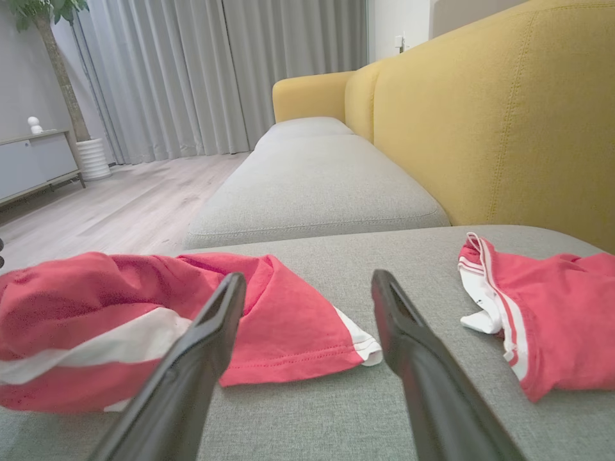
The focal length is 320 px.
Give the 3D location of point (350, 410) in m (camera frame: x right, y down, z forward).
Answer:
(0.028, 0.117, 0.196)

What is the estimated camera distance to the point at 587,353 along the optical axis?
193mm

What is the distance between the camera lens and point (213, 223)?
66.1 centimetres

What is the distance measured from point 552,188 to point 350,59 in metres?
3.377

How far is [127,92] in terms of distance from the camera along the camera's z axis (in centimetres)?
348.8

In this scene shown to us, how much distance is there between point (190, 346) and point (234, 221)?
590mm

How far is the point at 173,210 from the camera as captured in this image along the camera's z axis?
1.932 m

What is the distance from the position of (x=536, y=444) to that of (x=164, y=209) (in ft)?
6.869

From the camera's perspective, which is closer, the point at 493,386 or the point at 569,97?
the point at 493,386

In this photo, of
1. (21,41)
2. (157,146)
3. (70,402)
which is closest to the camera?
(70,402)

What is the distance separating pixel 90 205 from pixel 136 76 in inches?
74.42

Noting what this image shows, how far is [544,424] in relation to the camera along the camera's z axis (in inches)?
6.93

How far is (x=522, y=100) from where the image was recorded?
1.668ft

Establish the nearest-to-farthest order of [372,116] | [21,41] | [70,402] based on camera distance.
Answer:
[70,402]
[372,116]
[21,41]

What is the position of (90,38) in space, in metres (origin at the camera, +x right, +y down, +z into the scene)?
(-2.207, -1.950, 3.251)

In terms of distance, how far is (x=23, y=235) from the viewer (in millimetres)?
1793

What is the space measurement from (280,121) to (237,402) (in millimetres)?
2827

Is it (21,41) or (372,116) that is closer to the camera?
(372,116)

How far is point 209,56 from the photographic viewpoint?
11.119 feet

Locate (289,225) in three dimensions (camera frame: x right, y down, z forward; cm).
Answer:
(-3.5, -1.0, 63.1)

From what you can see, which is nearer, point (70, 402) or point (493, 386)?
point (70, 402)

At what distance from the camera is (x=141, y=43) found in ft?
10.797

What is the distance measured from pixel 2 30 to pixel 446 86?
3.491 metres
